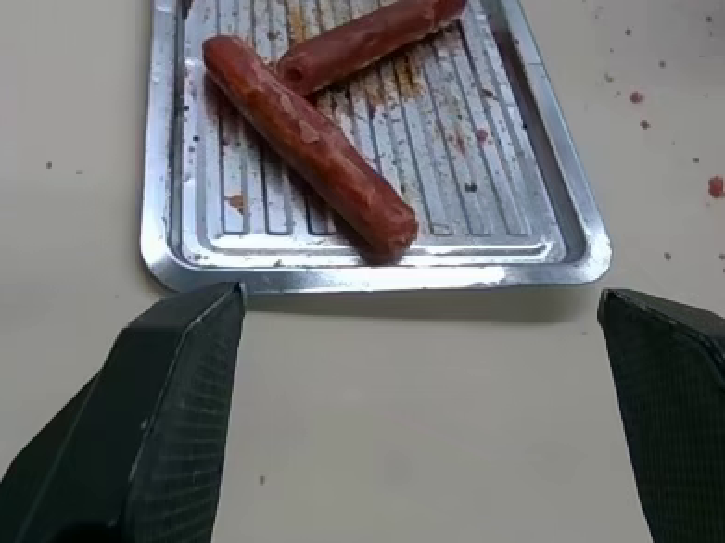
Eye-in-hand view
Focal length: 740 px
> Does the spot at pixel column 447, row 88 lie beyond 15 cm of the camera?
Yes
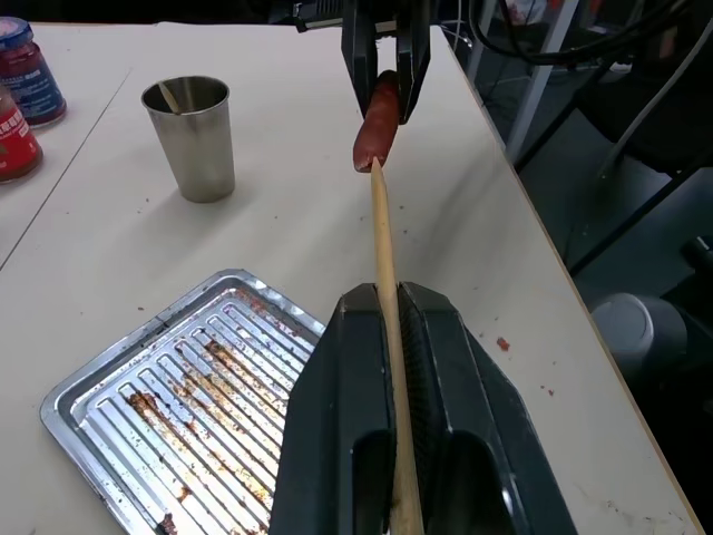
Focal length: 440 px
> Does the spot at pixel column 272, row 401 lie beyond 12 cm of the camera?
Yes
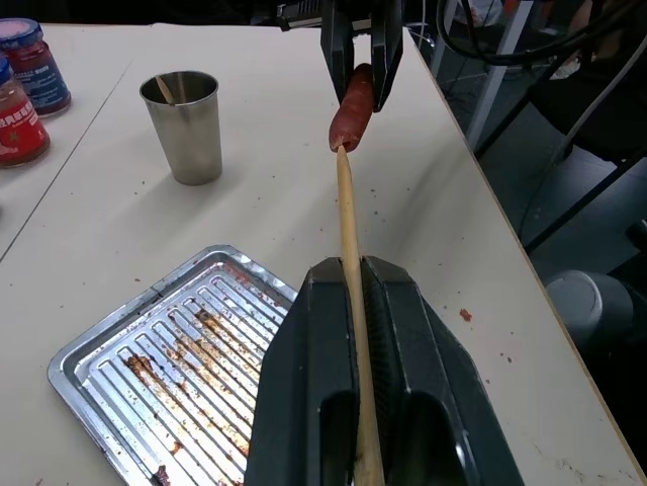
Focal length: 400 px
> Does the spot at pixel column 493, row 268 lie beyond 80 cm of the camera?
No
